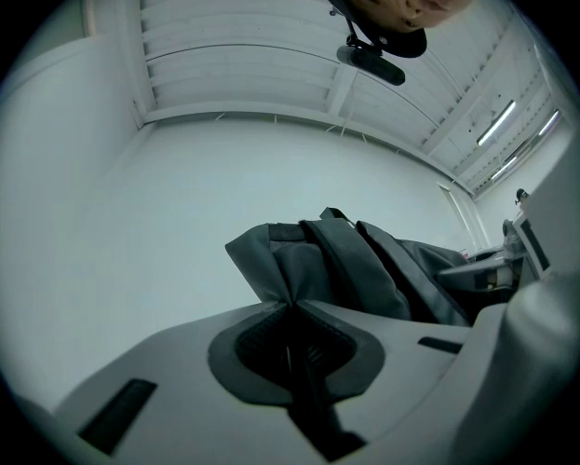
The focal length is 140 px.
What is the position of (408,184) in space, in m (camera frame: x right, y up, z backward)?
(1.281, 0.518, -1.219)

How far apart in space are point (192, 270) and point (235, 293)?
211 mm

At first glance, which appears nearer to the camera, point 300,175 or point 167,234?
point 167,234

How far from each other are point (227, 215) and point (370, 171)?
48.05 inches

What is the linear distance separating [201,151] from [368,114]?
69.03 inches

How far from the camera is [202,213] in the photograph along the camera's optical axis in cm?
64.0

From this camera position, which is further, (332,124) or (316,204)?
(332,124)

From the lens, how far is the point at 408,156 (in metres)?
1.632

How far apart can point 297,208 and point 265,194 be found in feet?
0.642

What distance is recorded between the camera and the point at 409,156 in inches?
64.53

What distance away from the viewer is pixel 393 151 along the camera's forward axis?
60.08 inches

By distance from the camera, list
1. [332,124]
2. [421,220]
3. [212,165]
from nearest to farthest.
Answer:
[212,165] → [421,220] → [332,124]

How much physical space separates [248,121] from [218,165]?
2.279 ft

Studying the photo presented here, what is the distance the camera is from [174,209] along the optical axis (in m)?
0.614

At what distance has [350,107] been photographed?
1101 millimetres

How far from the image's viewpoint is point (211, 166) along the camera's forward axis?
78.7 centimetres

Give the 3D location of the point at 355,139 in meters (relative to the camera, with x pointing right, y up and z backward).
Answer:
(0.751, 1.078, -1.366)

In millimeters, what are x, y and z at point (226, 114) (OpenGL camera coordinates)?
(-608, 1141, -1050)

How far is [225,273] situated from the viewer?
54.8 centimetres

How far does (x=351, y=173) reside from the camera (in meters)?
1.035

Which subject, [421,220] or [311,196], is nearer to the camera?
[311,196]

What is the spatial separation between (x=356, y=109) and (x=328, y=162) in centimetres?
90.7

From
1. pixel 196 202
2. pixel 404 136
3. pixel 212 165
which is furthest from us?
pixel 404 136
